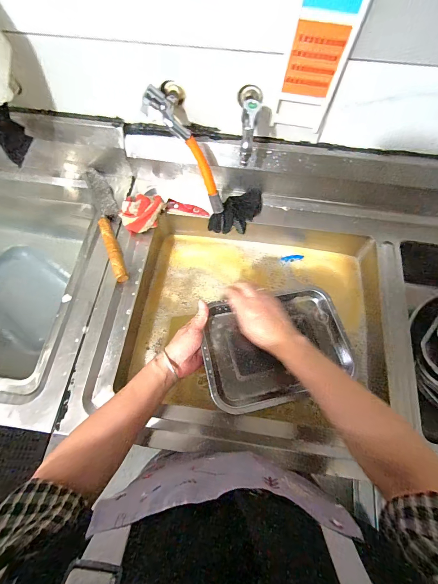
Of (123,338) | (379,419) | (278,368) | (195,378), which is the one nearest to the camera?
(379,419)

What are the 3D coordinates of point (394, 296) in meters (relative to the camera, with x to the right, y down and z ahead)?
(0.363, 0.009, 0.594)

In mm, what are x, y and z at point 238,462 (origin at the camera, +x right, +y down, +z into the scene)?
(22, 195, 328)

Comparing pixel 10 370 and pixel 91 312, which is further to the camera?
pixel 10 370

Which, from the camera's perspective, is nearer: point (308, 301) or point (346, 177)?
point (308, 301)

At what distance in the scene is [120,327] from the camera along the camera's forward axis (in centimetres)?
56.2

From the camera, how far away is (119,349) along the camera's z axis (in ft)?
1.799

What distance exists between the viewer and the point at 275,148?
0.611 meters

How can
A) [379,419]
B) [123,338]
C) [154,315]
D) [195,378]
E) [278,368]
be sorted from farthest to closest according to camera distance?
[154,315], [195,378], [123,338], [278,368], [379,419]

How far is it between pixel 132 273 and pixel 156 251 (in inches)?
5.92

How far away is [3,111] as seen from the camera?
58.8 centimetres

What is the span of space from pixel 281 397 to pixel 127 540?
0.311 metres

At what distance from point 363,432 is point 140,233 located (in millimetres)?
559

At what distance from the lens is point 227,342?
502mm

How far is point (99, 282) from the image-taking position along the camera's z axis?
599 mm

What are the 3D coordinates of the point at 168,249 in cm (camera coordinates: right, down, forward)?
(-13.4, -11.1, 75.4)

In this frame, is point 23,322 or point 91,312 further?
point 23,322

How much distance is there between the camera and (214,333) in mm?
508

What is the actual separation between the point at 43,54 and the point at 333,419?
81.5 cm

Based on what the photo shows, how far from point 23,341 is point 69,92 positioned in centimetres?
57.9

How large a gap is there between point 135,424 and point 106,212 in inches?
18.27

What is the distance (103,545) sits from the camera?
0.221 m

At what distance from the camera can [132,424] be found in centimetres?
41.1
